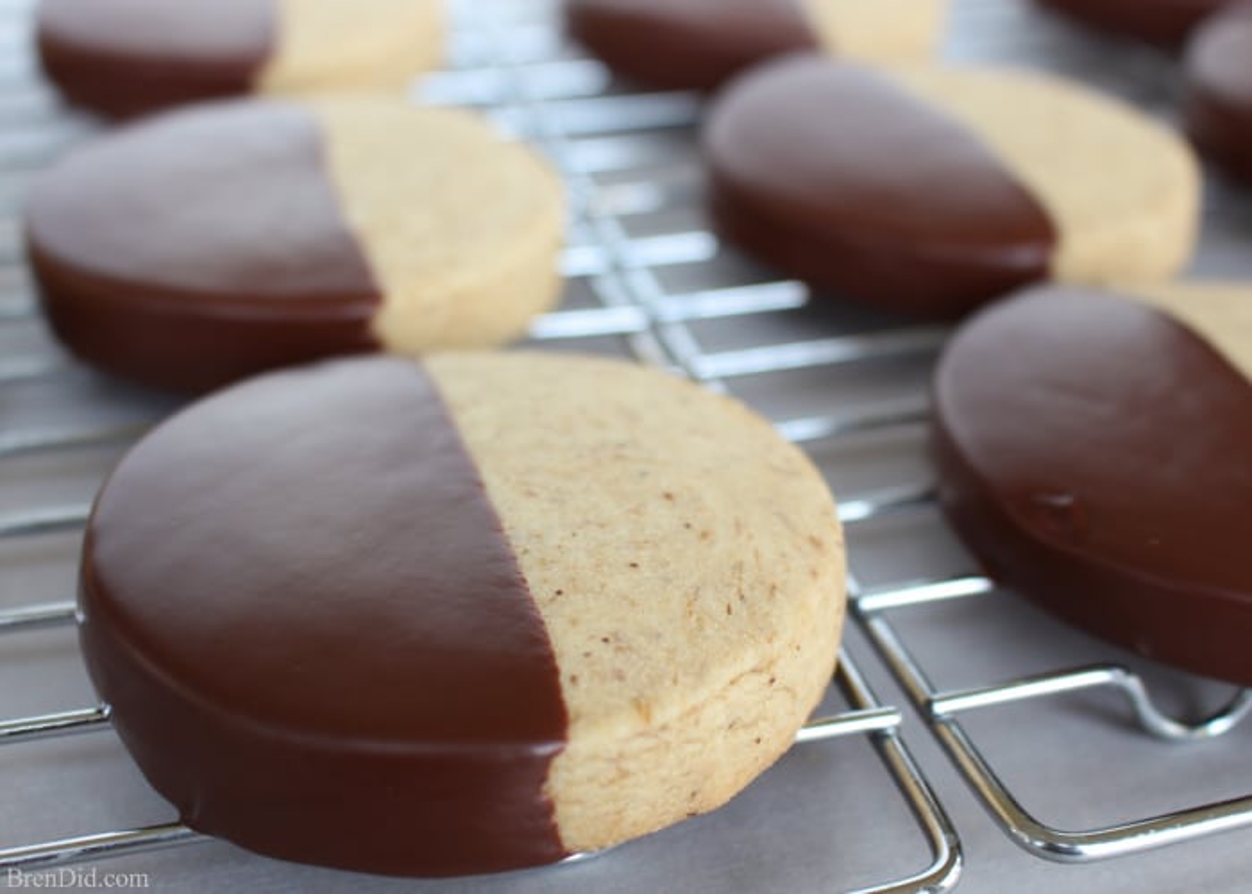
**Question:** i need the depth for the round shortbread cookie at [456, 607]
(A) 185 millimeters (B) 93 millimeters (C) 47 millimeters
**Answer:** A

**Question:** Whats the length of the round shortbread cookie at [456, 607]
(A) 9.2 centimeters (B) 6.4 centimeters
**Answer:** B

